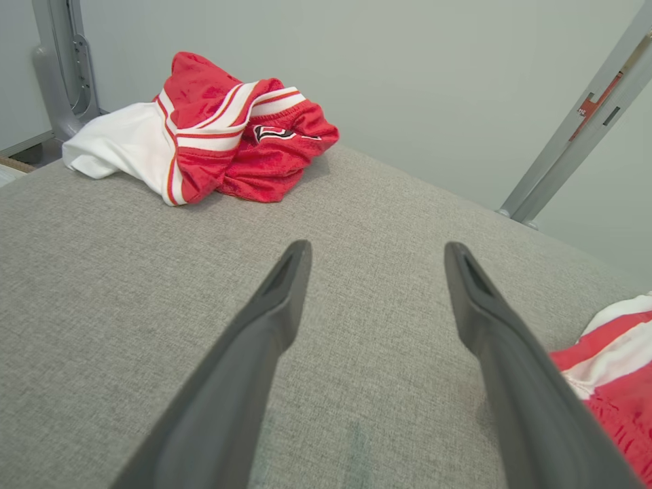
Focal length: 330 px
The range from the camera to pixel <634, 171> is 0.53 m.
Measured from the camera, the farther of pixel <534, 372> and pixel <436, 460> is pixel <436, 460>.
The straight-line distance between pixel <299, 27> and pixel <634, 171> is 0.67 m.
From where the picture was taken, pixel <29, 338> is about 0.18 m away.
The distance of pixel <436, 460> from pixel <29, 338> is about 0.22 m.
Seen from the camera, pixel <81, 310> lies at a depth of 0.20 m.
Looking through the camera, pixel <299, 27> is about 0.59 m away.
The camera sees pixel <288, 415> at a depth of 0.18 m.
